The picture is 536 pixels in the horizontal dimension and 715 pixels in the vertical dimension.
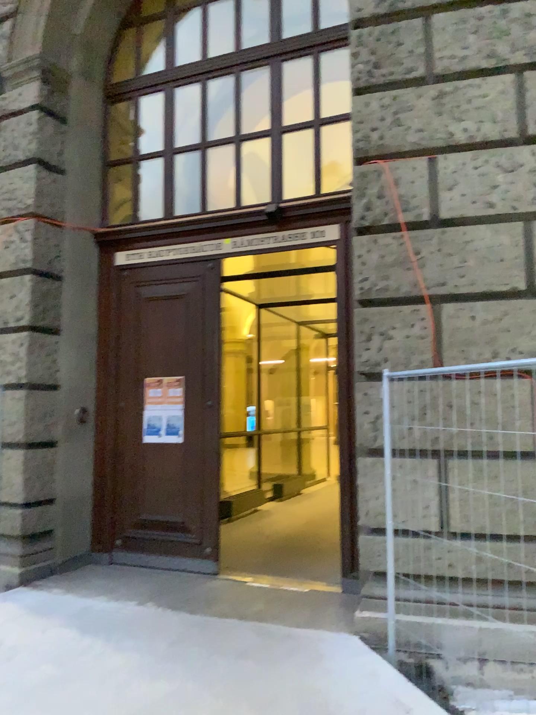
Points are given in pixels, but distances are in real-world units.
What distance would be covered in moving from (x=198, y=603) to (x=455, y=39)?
4390 mm

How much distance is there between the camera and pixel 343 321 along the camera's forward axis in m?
4.04

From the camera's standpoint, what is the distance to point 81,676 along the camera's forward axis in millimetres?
3244

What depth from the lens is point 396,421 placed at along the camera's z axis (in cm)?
375

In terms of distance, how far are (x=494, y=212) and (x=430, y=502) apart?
1917mm

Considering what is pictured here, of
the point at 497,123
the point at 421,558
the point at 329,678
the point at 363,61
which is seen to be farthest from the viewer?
the point at 363,61

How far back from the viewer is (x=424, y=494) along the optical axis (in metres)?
3.71

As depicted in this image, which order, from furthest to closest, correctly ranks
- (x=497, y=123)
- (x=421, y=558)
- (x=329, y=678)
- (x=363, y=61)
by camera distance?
(x=363, y=61)
(x=497, y=123)
(x=421, y=558)
(x=329, y=678)

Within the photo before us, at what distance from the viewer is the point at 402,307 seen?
398 cm

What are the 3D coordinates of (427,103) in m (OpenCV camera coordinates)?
(1.10, -1.69, 4.07)

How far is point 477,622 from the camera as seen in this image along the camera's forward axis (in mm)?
3289

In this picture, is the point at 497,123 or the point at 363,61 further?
the point at 363,61

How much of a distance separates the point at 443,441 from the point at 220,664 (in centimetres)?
182

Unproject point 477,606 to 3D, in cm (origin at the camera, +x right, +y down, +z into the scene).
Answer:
(127, 154, 357)

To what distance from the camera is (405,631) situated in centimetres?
352

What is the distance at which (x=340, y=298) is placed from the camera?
407cm

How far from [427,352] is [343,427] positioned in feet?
2.45

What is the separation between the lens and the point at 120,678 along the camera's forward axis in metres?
3.21

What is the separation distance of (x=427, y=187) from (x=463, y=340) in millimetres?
1069

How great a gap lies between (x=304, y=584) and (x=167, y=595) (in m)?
1.08

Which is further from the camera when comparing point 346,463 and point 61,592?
point 61,592

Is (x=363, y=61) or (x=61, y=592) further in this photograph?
(x=61, y=592)

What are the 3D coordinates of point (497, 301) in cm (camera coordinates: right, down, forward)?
(148, -31, 383)
